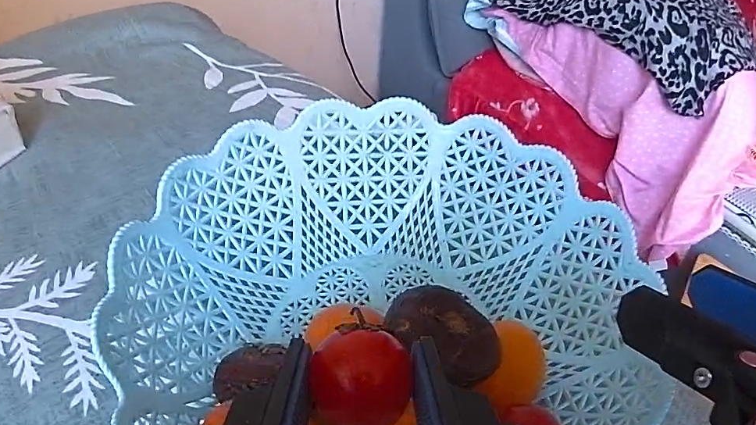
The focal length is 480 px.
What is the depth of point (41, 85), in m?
0.358
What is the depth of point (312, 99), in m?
0.349
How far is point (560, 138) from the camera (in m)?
1.184
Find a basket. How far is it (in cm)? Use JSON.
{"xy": [364, 205], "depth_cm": 24.5}
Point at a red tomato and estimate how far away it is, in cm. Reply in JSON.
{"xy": [359, 371], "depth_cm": 11.0}
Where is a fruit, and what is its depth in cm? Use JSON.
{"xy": [468, 347], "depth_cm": 15.0}
